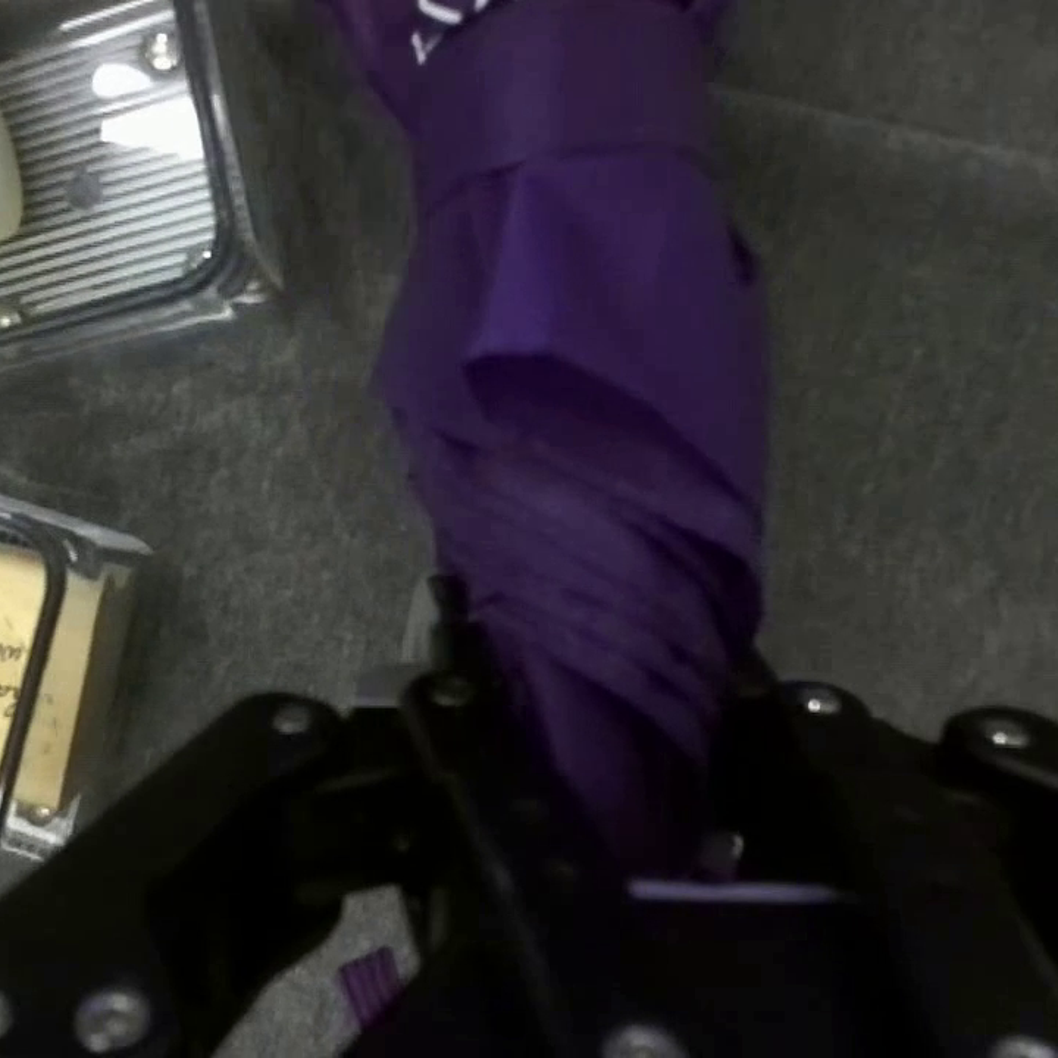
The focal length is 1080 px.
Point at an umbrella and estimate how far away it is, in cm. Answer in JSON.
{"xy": [570, 384], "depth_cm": 12.9}
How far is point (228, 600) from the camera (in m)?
0.25
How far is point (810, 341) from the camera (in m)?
0.23
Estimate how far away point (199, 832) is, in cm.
9.9
